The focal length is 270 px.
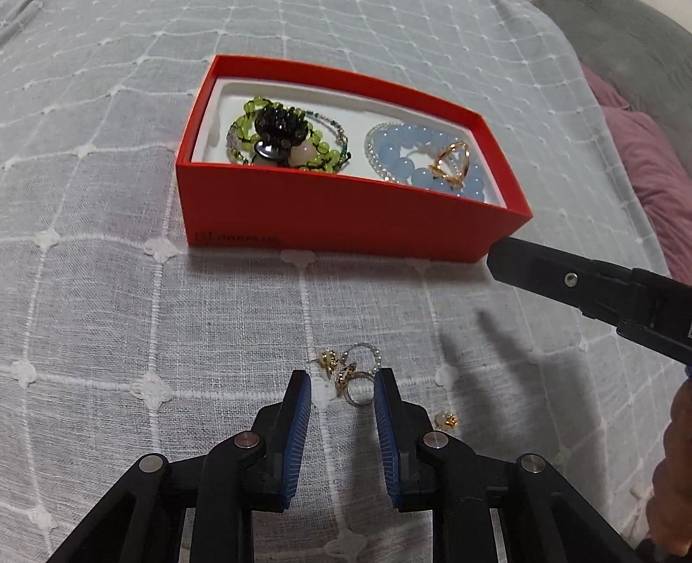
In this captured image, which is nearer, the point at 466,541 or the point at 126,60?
the point at 466,541

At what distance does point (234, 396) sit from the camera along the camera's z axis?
11.9 centimetres

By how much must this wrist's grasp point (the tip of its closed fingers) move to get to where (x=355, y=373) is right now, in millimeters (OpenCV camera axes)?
(4, 3, 11)

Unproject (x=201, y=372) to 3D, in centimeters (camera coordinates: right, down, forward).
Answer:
(-6.0, 3.4, 11.9)

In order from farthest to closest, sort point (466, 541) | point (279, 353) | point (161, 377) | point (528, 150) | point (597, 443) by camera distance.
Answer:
point (528, 150), point (597, 443), point (279, 353), point (161, 377), point (466, 541)

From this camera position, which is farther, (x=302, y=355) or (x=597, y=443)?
(x=597, y=443)

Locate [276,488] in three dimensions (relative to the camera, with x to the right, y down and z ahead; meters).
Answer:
(-0.017, 0.047, 0.064)

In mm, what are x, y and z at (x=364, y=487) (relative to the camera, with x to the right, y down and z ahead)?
(8, 85, 118)

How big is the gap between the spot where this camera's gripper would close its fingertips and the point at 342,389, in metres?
0.010

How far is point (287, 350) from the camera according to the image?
0.136 metres

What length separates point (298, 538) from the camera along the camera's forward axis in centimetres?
9.9

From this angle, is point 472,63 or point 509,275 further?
point 472,63

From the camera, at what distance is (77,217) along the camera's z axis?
122 millimetres

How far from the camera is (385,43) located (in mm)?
351

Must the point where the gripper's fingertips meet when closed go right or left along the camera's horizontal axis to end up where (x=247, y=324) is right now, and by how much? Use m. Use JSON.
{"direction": "left", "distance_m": 0.044}

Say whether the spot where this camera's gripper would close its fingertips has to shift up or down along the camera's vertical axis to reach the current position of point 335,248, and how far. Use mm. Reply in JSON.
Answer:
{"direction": "up", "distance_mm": 56}

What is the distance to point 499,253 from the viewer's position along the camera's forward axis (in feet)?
0.390

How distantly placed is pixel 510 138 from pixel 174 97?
0.355 metres

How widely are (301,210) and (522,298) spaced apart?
0.529ft

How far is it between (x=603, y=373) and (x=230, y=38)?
0.477m

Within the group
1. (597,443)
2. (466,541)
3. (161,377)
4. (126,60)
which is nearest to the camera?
(466,541)

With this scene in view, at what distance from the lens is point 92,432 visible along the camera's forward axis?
0.089 metres

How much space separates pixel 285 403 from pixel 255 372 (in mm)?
36

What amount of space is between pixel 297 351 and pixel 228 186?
2.97 inches

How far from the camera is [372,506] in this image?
0.115 metres

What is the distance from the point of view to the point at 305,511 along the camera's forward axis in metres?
0.106

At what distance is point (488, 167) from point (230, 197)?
0.159m
